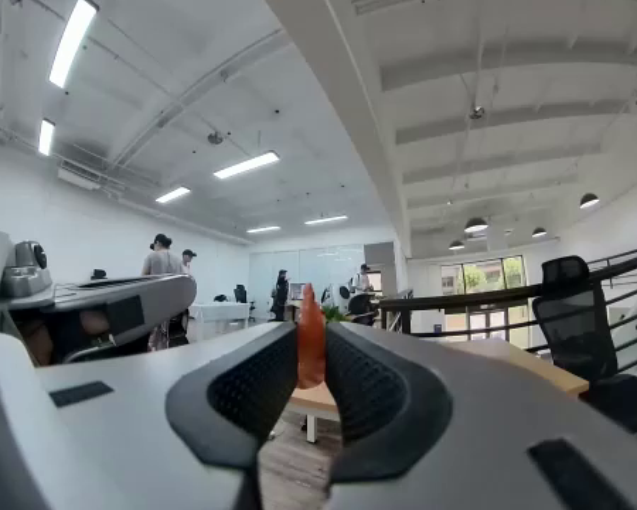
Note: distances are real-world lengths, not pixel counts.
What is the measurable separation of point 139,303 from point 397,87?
3.286 m

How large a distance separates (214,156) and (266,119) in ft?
5.429

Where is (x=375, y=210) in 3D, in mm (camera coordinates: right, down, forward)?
(1860, -1404, 6687)

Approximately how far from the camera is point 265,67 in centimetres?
206.7

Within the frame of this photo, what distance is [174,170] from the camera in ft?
14.185

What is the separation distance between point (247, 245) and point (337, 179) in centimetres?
428.0

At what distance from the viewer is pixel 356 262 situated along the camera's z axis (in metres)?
6.693

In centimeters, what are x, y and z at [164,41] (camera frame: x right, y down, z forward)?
(-171.4, -228.5, 132.0)

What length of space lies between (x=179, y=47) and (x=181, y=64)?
0.802ft

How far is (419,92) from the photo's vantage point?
2.537 meters

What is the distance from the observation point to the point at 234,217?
6.919 metres

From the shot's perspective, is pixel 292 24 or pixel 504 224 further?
pixel 504 224

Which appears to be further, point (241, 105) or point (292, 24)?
point (241, 105)

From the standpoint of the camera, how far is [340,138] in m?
3.633

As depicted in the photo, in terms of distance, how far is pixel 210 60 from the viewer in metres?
1.695

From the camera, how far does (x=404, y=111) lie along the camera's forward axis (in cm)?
294.9

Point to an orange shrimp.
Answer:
(312, 339)

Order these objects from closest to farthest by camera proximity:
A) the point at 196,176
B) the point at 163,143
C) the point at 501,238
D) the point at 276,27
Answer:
the point at 276,27 < the point at 163,143 < the point at 196,176 < the point at 501,238
